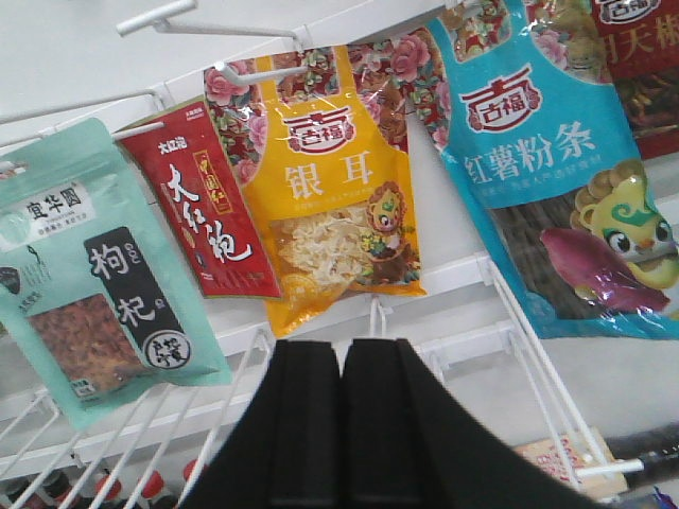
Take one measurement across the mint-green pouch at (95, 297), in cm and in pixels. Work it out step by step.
Real size ≈ 19.0 cm
Edges: (32, 144), (137, 397)
Size in the image = √((137 − 32)² + (397 − 144)²) = 274 px
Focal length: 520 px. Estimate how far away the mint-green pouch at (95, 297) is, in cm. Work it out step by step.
Depth = focal length × real size ÷ size in the image = 520 × 19.0 ÷ 274 = 36.1 cm
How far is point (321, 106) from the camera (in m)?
0.514
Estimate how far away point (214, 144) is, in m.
0.500
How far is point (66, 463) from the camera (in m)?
0.741
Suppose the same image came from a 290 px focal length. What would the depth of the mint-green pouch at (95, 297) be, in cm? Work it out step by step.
Depth = focal length × real size ÷ size in the image = 290 × 19.0 ÷ 274 = 20.1 cm
